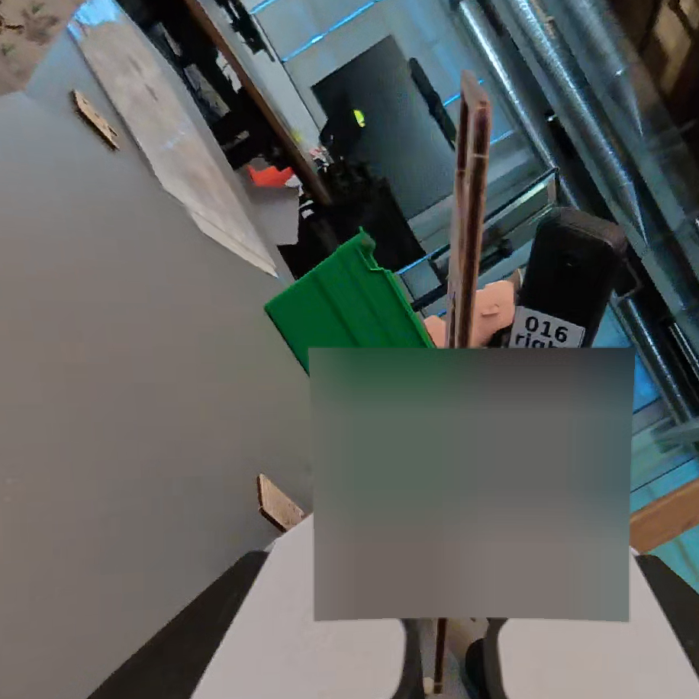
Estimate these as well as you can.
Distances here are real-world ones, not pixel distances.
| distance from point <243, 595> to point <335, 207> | 3559mm |
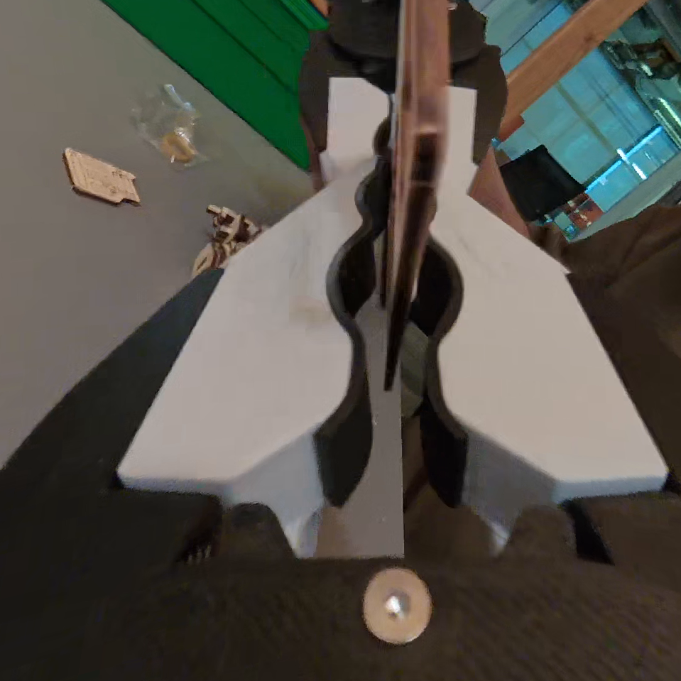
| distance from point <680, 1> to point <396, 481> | 4251mm |
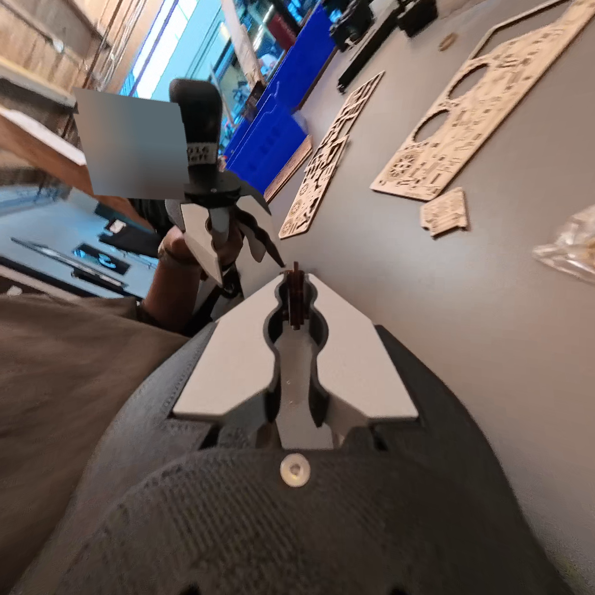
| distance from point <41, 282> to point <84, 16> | 5658mm |
